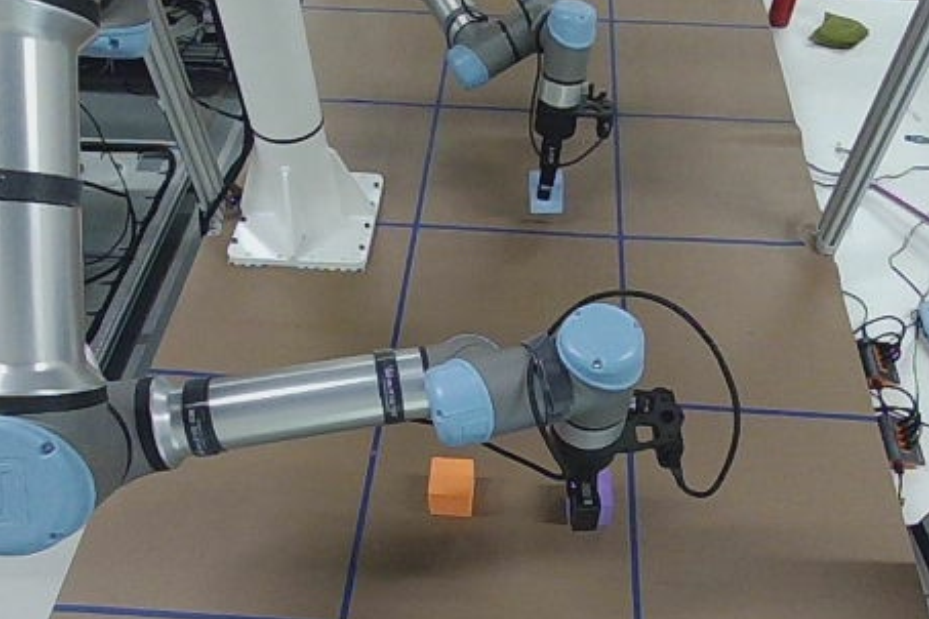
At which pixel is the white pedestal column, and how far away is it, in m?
(300, 203), 1.364 m
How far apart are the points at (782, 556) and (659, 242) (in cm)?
65.6
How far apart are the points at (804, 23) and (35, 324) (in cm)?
223.6
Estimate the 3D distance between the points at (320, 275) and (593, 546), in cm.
71.0
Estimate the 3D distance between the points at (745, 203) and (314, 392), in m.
1.114
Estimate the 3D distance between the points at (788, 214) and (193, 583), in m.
1.265
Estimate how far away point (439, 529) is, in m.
1.103
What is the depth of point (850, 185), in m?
1.305
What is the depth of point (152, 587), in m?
1.054
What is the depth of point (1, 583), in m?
1.461
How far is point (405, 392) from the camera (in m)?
0.758
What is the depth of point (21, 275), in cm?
56.2
